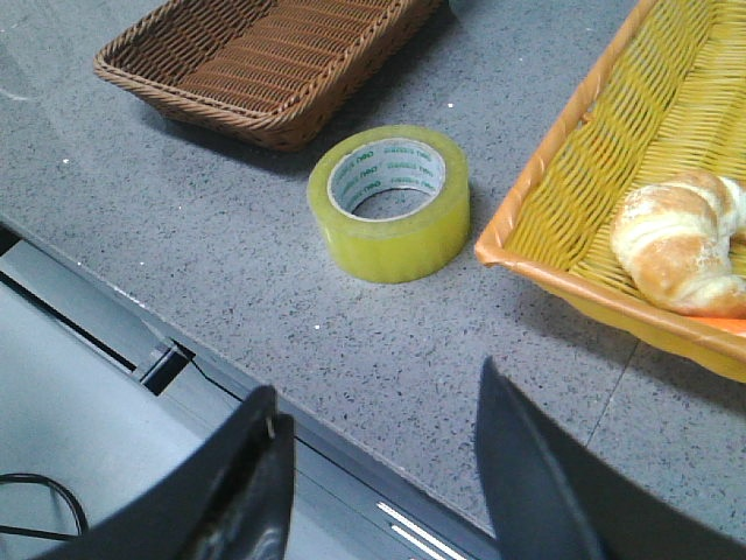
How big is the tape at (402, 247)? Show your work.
Real size: about 10.5 cm
Edge pixels: (312, 207), (469, 201)
Apparent size = sqrt((469 - 312)^2 + (207 - 201)^2) = 157 px
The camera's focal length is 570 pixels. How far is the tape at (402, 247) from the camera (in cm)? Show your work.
Distance from the camera = focal length * real size / apparent size = 570 * 10.5 / 157 = 38.1 cm
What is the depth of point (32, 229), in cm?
50.1
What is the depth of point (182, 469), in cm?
8.2
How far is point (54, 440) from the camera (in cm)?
139.5
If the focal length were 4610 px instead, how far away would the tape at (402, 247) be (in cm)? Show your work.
Distance from the camera = focal length * real size / apparent size = 4610 * 10.5 / 157 = 308.3 cm
